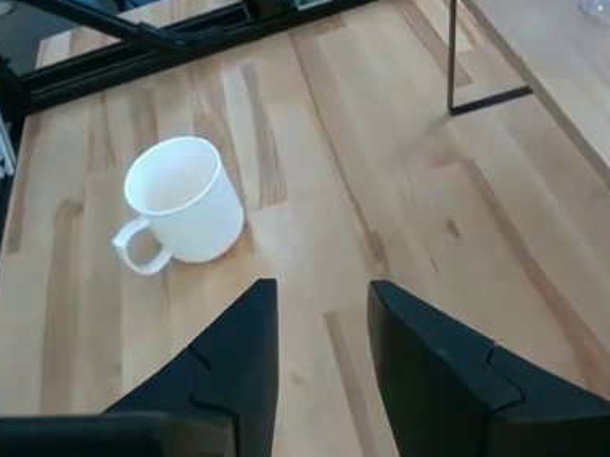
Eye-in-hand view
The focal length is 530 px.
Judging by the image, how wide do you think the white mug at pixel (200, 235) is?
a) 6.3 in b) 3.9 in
b)
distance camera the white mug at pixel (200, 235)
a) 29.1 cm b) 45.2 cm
b)
